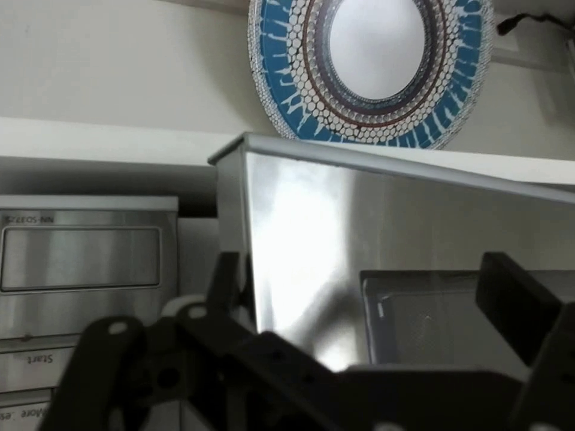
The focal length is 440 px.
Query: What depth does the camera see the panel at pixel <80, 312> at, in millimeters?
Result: 195 millimeters
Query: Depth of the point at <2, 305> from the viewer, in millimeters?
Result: 185 millimeters
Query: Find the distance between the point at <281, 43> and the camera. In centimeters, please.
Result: 63.2 centimeters
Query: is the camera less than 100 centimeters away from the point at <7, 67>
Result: yes
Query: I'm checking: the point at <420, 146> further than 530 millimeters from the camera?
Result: yes
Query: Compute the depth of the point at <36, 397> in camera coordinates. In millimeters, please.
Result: 181 millimeters
